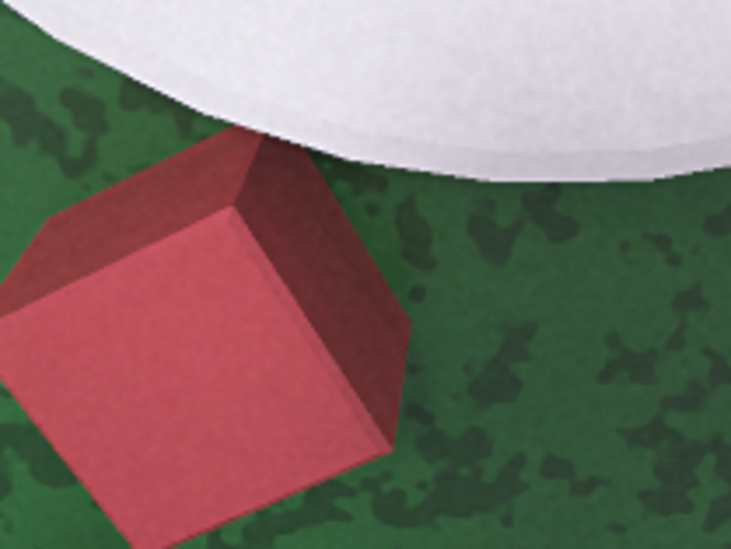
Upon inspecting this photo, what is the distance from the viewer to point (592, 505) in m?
0.182

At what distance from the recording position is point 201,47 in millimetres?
137

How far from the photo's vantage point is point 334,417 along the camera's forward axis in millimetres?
145

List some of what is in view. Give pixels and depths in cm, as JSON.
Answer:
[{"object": "cube", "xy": [201, 340], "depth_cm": 14.2}]

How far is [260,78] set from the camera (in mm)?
137

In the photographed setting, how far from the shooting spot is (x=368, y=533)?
187mm

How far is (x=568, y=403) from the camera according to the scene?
0.176m
